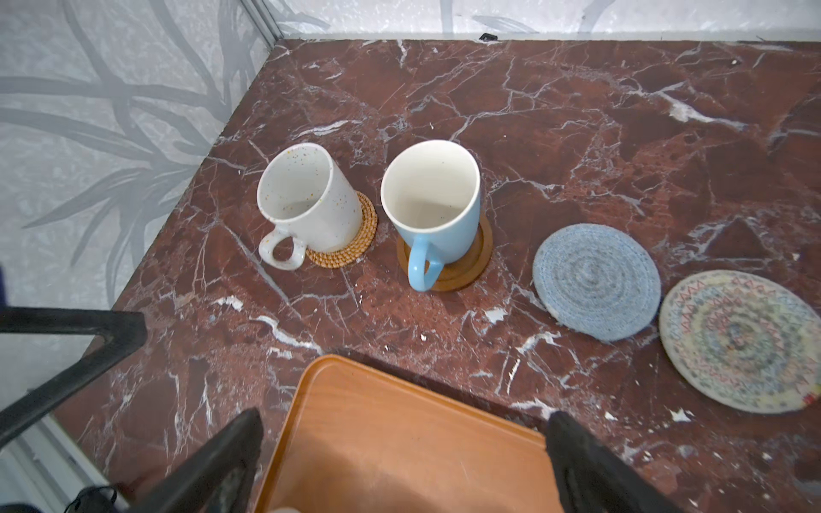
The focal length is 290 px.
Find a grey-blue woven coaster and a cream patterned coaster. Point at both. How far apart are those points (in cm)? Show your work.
Grey-blue woven coaster: at (595, 282), depth ≈ 27.7 cm
Cream patterned coaster: at (738, 342), depth ≈ 23.4 cm
Gap across the image ≈ 9.6 cm
Depth gap = 27.7 − 23.4 = 4.3 cm
Straight-line distance = √(gap across the image² + depth gap²) = √(9.6² + 4.3²) = 10.5 cm
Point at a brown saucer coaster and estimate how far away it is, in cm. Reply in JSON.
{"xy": [471, 266], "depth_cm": 31.2}
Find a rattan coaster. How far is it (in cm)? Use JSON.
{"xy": [351, 248], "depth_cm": 36.7}
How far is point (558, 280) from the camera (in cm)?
28.7
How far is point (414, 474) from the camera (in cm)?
26.7
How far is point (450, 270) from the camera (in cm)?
31.7
